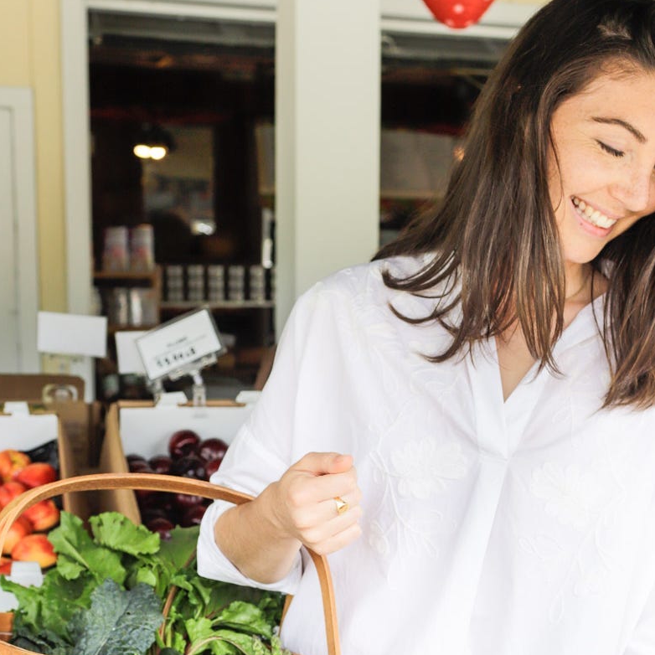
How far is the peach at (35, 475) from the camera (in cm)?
189.0
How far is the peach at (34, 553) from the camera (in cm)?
161.9
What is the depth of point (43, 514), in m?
1.734
